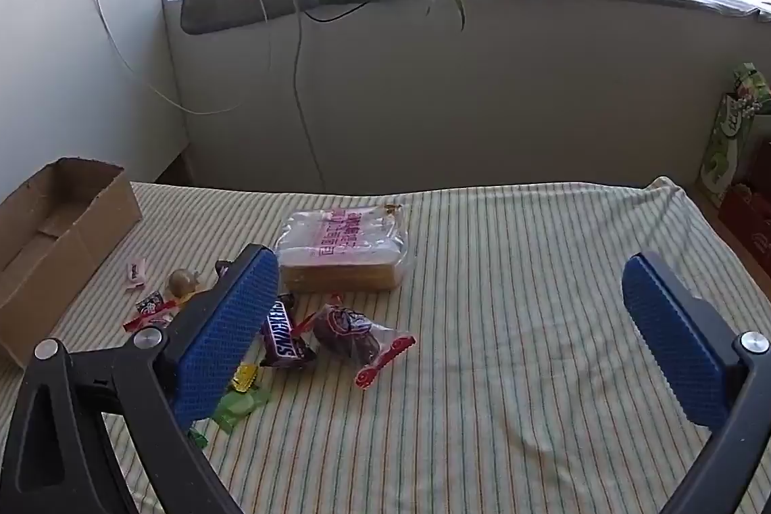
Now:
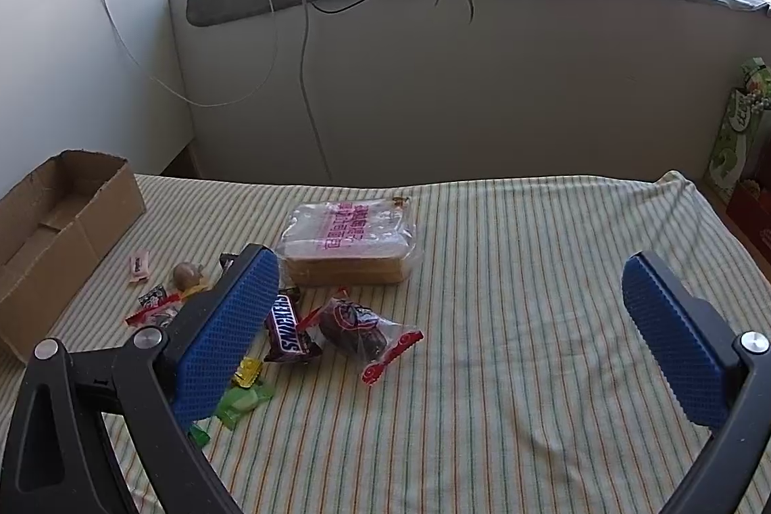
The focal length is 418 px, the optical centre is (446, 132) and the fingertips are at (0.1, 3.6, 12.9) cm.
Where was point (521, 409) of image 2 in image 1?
[512, 412]
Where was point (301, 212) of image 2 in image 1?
[295, 219]
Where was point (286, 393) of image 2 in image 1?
[281, 397]
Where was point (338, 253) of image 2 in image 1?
[332, 260]
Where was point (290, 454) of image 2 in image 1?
[286, 456]
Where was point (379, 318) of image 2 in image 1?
[372, 324]
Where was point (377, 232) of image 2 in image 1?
[370, 239]
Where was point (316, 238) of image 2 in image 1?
[310, 245]
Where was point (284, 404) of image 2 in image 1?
[280, 408]
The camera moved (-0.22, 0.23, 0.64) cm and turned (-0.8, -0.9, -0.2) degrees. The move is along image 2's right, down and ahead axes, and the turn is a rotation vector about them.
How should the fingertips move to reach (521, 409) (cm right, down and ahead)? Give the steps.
Match in image 1: (512, 412)
Lens distortion: too large to triangulate
Depth ≈ 21.7 cm
Right of the camera ≈ 4.7 cm
Down from the camera ≈ 17.4 cm
Offset = (right, down, depth) − fingertips = (4.7, 17.4, 21.7) − (0.1, 3.6, 12.9) = (4.6, 13.8, 8.8) cm
If I closed now, would that point be between the fingertips? no
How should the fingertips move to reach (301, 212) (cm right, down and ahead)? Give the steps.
Match in image 1: (295, 219)
Lens distortion: small
With the camera's turn undone = (295, 219) rotated by (0.8, 0.9, 0.2) degrees = (303, 212)
Shift in x = 303 − 301 = 2 px, too small to triangulate
Depth ≈ 35.3 cm
Right of the camera ≈ -13.0 cm
Down from the camera ≈ 7.1 cm
Offset = (right, down, depth) − fingertips = (-13.0, 7.1, 35.3) − (0.1, 3.6, 12.9) = (-13.1, 3.5, 22.4) cm
If I closed now, would that point be between the fingertips? no
